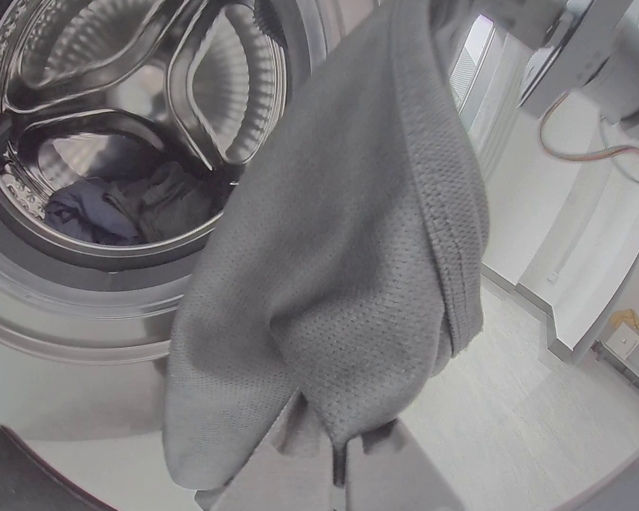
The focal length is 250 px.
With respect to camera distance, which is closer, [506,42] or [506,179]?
[506,42]

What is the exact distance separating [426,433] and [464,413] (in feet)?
0.64

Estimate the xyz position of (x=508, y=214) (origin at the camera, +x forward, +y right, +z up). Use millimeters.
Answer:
(1581, 1450, 290)

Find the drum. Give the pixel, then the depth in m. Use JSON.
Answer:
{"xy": [134, 210], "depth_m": 0.275}

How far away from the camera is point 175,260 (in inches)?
9.99

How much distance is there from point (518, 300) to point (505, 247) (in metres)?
0.44

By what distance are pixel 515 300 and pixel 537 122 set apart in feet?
4.53

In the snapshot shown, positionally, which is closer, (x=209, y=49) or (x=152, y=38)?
(x=152, y=38)

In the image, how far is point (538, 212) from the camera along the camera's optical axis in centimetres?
141.9

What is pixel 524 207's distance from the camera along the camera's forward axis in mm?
1483

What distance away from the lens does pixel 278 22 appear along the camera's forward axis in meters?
0.14

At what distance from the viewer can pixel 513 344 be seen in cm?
111.1

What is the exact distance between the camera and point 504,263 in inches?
65.17

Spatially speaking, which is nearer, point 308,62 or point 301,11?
point 301,11

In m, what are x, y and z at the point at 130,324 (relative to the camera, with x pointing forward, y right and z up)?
(0.197, -0.177, -0.068)

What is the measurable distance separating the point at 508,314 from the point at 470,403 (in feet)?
3.40

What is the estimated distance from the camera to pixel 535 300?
5.304ft

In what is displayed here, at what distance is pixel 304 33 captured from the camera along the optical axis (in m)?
0.14

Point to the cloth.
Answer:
[353,229]
